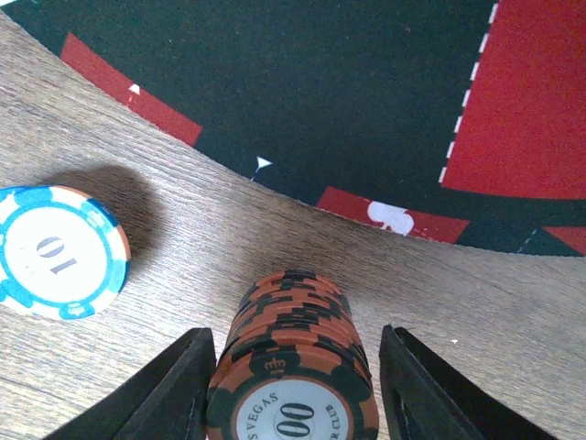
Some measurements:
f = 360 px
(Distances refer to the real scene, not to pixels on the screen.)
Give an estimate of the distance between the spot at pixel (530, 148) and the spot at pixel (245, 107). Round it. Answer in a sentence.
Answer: The estimated distance from the spot at pixel (245, 107) to the spot at pixel (530, 148) is 3 inches.
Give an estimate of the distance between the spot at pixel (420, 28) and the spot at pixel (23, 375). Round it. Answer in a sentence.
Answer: The estimated distance from the spot at pixel (23, 375) to the spot at pixel (420, 28) is 7 inches.
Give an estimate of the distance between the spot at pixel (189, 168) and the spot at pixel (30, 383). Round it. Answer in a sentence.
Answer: The estimated distance from the spot at pixel (30, 383) to the spot at pixel (189, 168) is 4 inches.
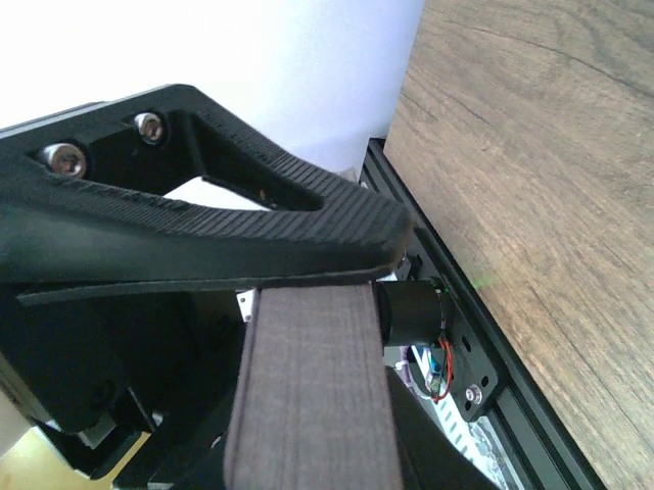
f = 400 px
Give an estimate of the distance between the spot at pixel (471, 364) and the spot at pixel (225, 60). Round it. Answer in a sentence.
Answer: The estimated distance from the spot at pixel (225, 60) to the spot at pixel (471, 364) is 17 inches.
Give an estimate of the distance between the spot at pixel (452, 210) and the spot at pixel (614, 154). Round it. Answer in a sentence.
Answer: The estimated distance from the spot at pixel (614, 154) to the spot at pixel (452, 210) is 7 inches.
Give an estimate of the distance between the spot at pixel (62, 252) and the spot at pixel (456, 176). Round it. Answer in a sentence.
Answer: The estimated distance from the spot at pixel (456, 176) to the spot at pixel (62, 252) is 14 inches.
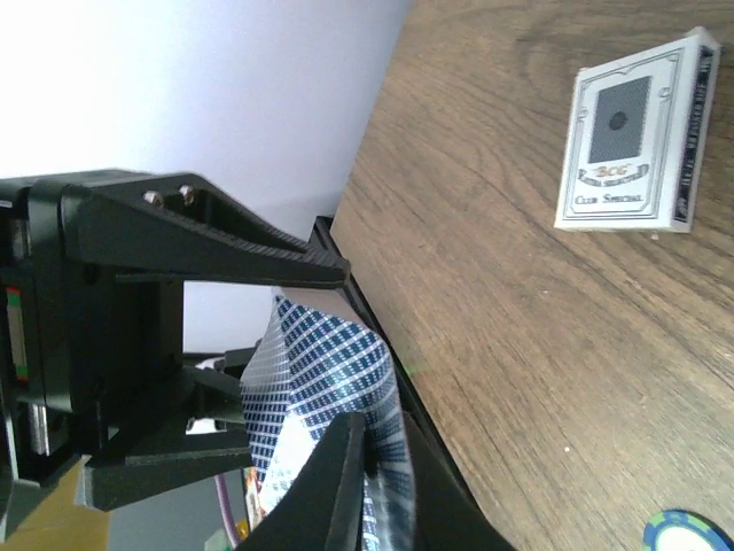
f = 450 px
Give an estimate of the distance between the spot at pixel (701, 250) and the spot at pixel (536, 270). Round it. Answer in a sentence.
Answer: The estimated distance from the spot at pixel (536, 270) to the spot at pixel (701, 250) is 4 inches.
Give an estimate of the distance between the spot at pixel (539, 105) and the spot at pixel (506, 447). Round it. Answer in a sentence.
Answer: The estimated distance from the spot at pixel (506, 447) to the spot at pixel (539, 105) is 9 inches.
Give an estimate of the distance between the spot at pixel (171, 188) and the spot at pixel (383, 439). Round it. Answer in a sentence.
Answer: The estimated distance from the spot at pixel (383, 439) to the spot at pixel (171, 188) is 4 inches.
